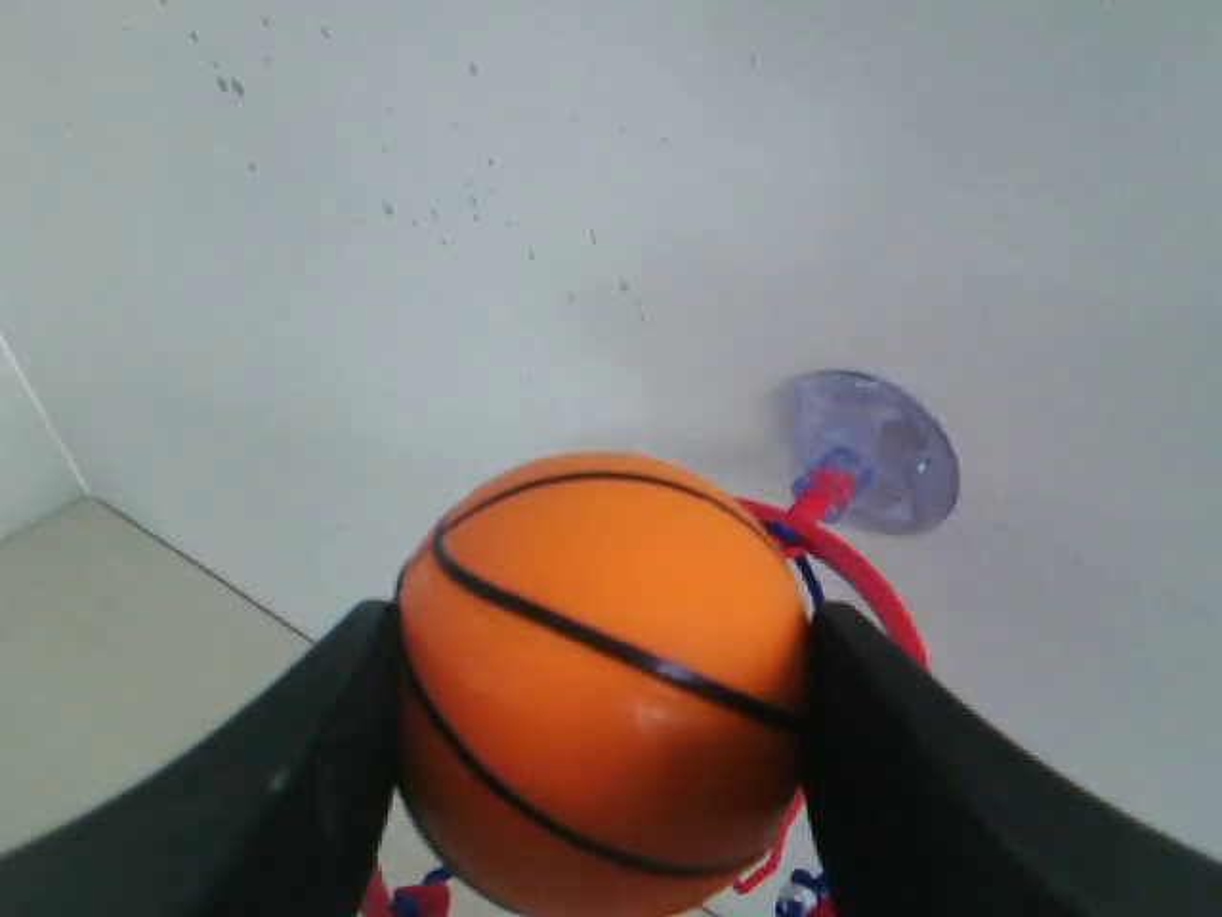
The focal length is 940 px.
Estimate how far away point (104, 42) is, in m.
0.334
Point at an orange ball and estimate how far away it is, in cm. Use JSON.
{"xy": [604, 619], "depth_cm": 9.9}
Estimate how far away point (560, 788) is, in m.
0.076
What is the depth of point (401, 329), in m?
0.295
